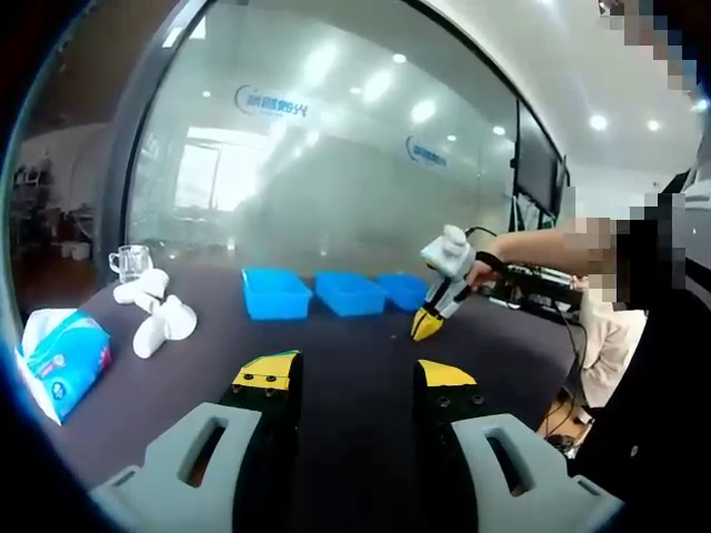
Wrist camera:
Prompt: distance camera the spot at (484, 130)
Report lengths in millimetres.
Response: The spot at (484, 130) sits about 1087 mm away.

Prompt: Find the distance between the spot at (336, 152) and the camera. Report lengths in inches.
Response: 27.8 in, roughly.

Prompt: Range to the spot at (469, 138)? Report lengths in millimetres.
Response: Estimated at 1023 mm.

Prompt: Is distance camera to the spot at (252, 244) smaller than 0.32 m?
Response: No

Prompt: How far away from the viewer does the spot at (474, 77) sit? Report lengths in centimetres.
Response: About 98.4 cm from the camera.

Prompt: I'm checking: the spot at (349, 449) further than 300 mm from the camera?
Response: No

